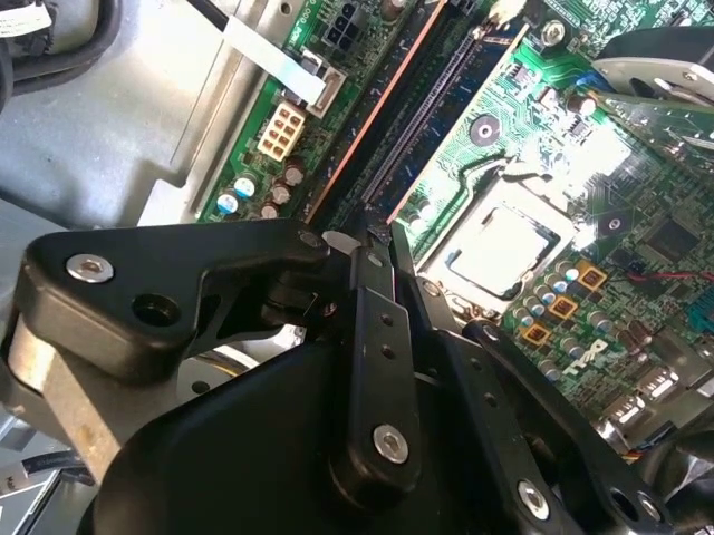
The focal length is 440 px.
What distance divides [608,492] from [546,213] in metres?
0.129

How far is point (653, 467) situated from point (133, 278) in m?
0.219

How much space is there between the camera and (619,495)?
8.2 centimetres

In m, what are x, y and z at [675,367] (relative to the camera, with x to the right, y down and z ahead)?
(0.163, 0.051, 0.223)

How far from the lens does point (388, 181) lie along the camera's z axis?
0.573ft

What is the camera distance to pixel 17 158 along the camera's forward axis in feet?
0.610

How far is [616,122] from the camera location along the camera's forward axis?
0.562 ft

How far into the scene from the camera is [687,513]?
0.170m

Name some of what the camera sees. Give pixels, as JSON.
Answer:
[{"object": "ram", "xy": [384, 117]}]

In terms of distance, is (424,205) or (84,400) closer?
(84,400)

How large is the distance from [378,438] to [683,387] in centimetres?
22.2

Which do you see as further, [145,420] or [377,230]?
[377,230]

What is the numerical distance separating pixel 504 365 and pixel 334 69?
11.2 cm

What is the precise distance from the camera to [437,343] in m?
0.102

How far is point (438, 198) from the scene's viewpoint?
0.605 feet

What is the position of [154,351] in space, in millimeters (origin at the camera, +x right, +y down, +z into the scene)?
(-30, 13, 66)

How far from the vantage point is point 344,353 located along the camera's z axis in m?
0.085

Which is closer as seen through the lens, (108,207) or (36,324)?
(36,324)
